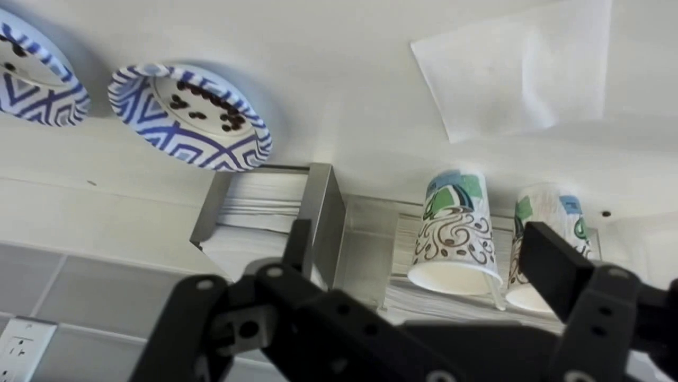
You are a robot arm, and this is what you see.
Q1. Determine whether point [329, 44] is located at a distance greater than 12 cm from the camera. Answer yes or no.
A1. yes

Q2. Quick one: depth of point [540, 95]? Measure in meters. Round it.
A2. 0.30 m

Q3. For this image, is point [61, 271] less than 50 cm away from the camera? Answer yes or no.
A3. no

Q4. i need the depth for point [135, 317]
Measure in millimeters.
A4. 597 mm

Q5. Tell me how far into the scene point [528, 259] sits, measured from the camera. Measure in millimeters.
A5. 154 mm

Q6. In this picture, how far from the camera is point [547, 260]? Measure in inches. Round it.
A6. 5 in

